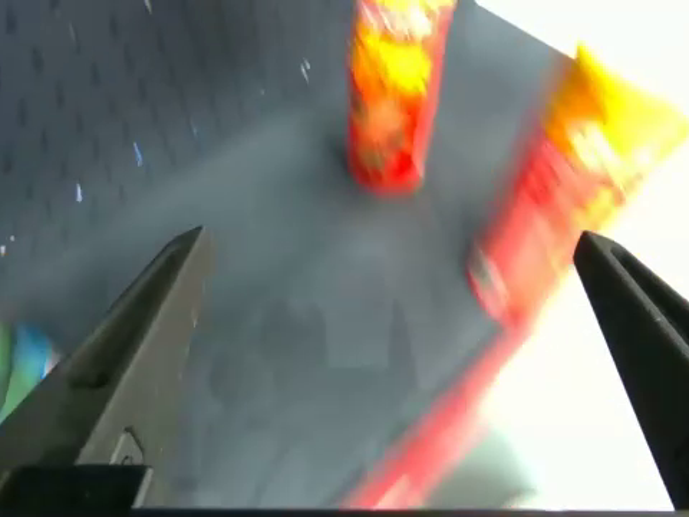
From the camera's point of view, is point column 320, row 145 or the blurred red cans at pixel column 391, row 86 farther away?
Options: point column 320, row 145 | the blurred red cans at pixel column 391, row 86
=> point column 320, row 145
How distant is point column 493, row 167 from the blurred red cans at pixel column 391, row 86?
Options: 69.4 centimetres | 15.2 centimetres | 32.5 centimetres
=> 15.2 centimetres
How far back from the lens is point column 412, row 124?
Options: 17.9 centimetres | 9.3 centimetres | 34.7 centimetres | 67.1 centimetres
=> 34.7 centimetres
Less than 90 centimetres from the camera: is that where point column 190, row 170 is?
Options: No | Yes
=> Yes
